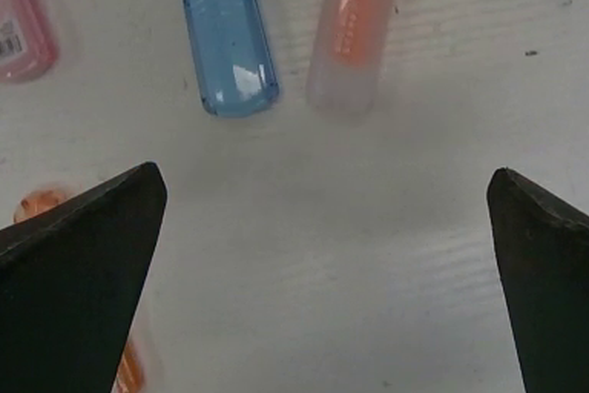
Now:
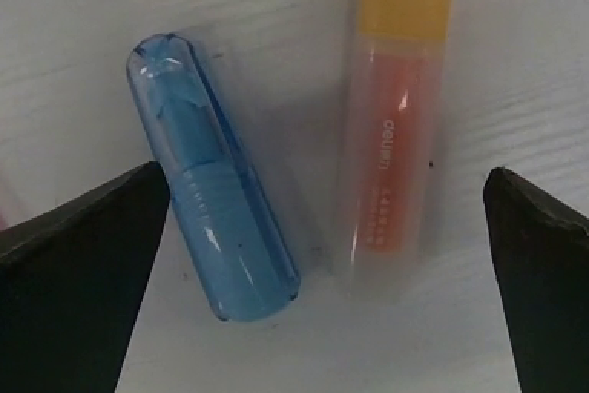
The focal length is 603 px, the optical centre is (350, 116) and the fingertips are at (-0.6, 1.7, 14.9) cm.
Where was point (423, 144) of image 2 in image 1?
out of view
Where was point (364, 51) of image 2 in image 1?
out of view
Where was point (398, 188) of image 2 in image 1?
[365, 10]
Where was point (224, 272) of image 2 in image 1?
[217, 66]
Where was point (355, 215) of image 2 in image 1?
[328, 31]
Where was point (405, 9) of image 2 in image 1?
out of view
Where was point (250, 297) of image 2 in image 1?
[235, 90]
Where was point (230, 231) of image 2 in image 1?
[227, 31]
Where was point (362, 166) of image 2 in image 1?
out of view
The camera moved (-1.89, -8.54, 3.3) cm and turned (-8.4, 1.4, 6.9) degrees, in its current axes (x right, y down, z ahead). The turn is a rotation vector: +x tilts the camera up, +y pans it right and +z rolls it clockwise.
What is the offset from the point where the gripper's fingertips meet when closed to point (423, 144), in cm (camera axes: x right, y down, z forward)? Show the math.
Same point in image 1: out of view, so can't triangulate
Depth by eye ~ 16.4 cm
Right of the camera = (x - centre x) * depth / focal length = (423 - 350) * 16.4 / 603 = 2.0 cm
Down from the camera = (y - centre y) * depth / focal length = (144 - 116) * 16.4 / 603 = 0.8 cm
Offset = (right, down, depth) - fingertips = (2.0, 0.8, 16.4) - (-0.6, 1.7, 14.9) = (2.6, -0.9, 1.5) cm
Between the fingers? no
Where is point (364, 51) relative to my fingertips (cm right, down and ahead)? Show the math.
Same point in image 1: out of view, so can't triangulate
Depth by eye ~ 15.8 cm
Right of the camera = (x - centre x) * depth / focal length = (364 - 350) * 15.8 / 603 = 0.4 cm
Down from the camera = (y - centre y) * depth / focal length = (51 - 116) * 15.8 / 603 = -1.7 cm
Offset = (right, down, depth) - fingertips = (0.4, -1.7, 15.8) - (-0.6, 1.7, 14.9) = (1.0, -3.4, 0.9) cm
Between the fingers? no
